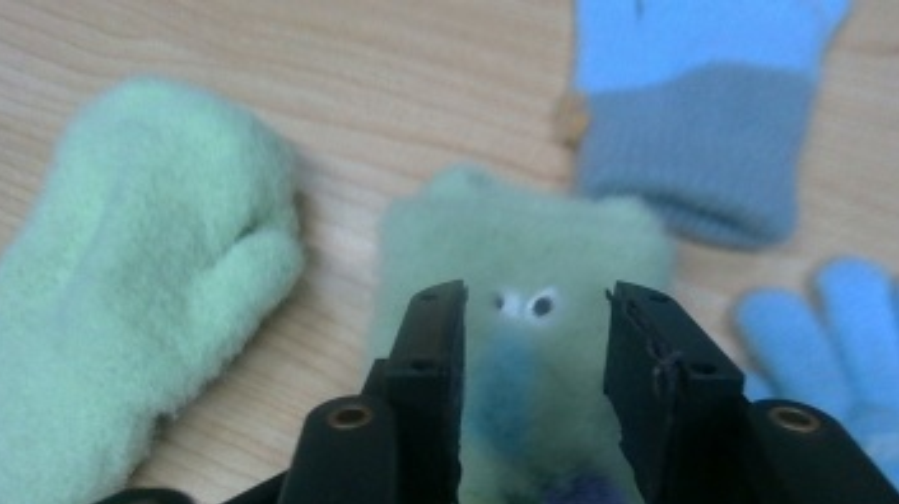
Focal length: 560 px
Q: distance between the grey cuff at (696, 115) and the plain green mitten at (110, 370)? ~163 millimeters
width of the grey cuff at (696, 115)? ~56 millimeters
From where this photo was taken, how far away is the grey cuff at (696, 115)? ~155 millimeters
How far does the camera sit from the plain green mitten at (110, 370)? ~125 millimeters
